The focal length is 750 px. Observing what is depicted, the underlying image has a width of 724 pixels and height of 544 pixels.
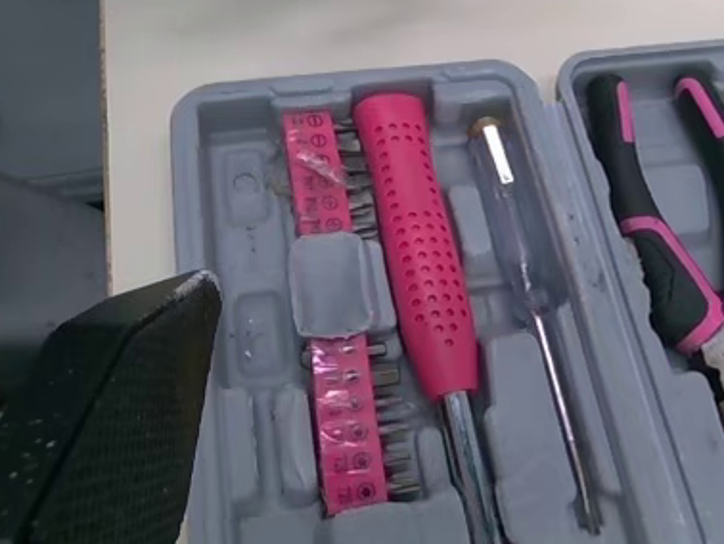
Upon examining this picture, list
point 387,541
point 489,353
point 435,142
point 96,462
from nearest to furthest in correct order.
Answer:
point 96,462, point 387,541, point 489,353, point 435,142

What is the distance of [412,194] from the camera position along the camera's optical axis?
0.233 m

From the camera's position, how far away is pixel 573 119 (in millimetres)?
245

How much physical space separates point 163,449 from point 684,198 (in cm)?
20.8

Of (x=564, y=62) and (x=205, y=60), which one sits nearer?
(x=564, y=62)

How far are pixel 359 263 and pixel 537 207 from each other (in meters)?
0.059

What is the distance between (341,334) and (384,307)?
0.016 metres

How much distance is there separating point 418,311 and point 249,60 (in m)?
0.127

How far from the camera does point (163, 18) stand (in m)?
0.294

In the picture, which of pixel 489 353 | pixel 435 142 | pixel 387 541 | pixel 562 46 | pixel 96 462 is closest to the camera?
pixel 96 462

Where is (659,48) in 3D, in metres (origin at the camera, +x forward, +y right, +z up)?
(0.255, 0.106, 0.079)

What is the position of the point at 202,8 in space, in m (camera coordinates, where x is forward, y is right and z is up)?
(0.295, -0.062, 0.103)

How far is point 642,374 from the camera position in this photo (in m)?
0.209

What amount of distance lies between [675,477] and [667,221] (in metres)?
0.083

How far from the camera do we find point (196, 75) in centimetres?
28.0

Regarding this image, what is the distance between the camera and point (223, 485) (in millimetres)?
202

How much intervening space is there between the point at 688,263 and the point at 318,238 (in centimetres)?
11.3

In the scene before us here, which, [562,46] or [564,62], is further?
[562,46]

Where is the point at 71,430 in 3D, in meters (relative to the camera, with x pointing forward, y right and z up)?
(0.065, -0.024, -0.013)

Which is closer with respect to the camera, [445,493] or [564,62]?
[445,493]

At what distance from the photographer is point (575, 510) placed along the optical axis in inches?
7.79

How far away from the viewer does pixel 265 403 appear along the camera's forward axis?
0.214 meters

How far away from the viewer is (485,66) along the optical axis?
0.250m
